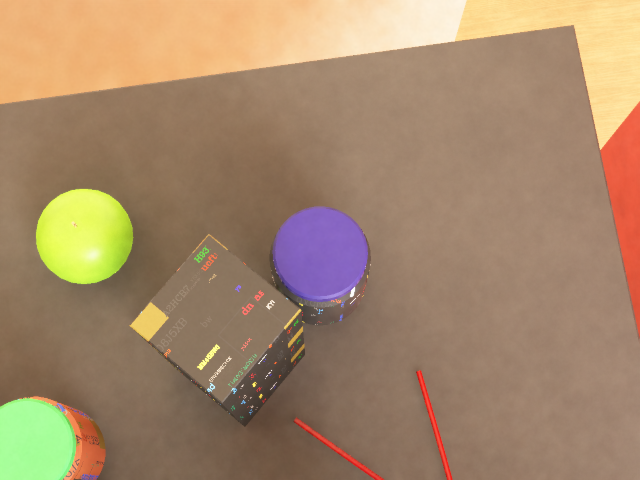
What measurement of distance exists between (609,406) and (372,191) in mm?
266

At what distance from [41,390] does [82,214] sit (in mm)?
155

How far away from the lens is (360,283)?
2.844 ft

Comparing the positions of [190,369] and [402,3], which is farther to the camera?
[402,3]

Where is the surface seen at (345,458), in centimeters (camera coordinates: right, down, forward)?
(2.1, 17.7, 93.1)

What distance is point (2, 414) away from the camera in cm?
82.3

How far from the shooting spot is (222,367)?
2.358ft

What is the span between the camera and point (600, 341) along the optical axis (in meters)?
0.956

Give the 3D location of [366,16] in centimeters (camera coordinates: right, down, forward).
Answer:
(6.3, -30.3, 155.9)

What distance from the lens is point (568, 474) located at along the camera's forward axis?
932mm

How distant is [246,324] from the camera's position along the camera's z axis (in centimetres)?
72.5

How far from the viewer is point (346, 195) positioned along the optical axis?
98.3 cm

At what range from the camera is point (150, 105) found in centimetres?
100.1

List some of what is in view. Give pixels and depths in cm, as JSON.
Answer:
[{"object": "jar", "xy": [321, 263], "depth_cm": 85.2}]

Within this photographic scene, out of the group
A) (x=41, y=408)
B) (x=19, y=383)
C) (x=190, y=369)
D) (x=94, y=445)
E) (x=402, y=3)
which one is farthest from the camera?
(x=402, y=3)

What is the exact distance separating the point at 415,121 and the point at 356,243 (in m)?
0.186

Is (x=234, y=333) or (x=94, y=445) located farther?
(x=94, y=445)

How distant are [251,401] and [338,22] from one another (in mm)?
831
